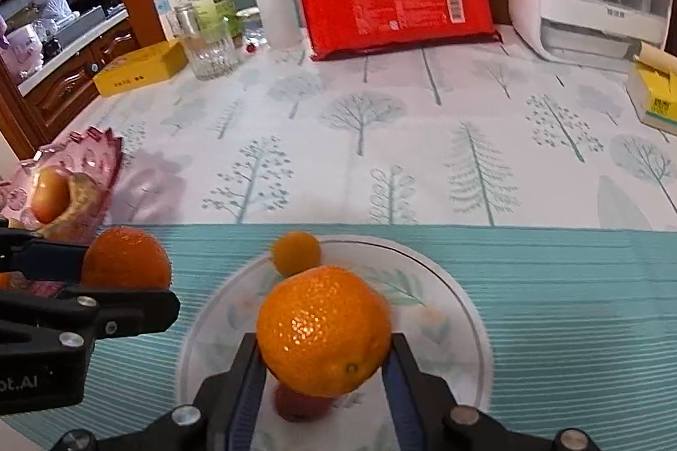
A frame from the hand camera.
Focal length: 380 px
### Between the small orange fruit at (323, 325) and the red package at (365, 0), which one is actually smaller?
the small orange fruit

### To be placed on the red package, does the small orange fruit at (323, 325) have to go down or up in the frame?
up

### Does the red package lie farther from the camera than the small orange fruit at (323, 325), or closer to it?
farther

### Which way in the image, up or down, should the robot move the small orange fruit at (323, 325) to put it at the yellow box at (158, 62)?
up

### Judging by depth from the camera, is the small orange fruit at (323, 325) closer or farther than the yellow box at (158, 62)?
closer

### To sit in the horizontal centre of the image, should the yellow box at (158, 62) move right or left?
right

